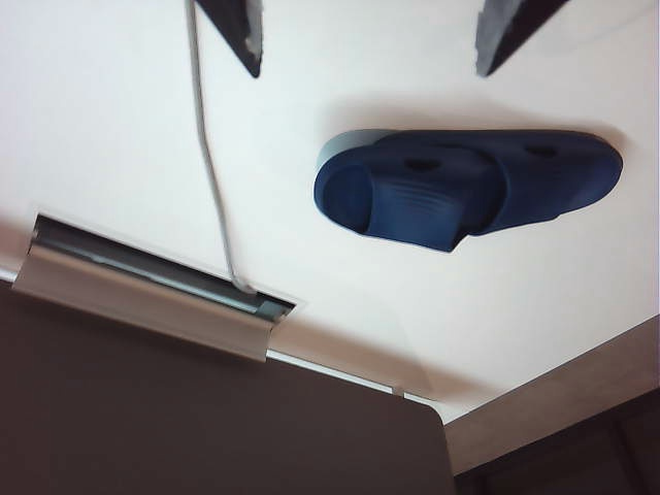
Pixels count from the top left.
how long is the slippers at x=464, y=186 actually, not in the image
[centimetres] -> 33.6 cm
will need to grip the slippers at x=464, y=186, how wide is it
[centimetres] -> 11.5 cm
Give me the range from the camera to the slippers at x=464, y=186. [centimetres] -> 44.7 cm
